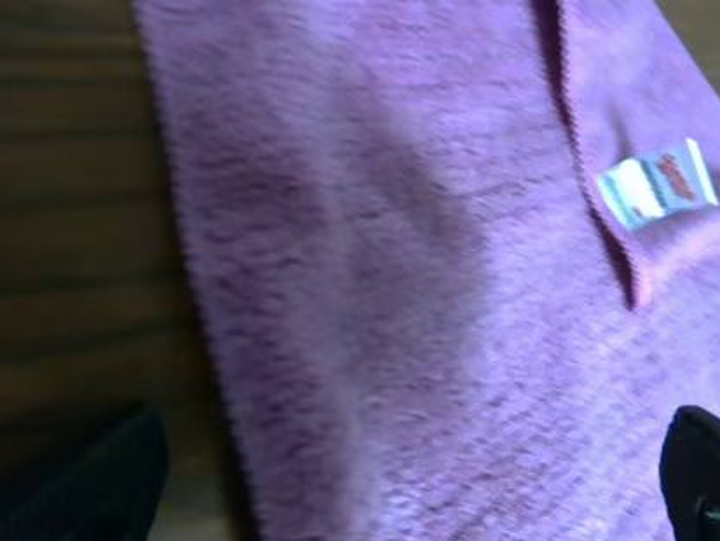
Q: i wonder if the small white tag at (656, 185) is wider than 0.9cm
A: yes
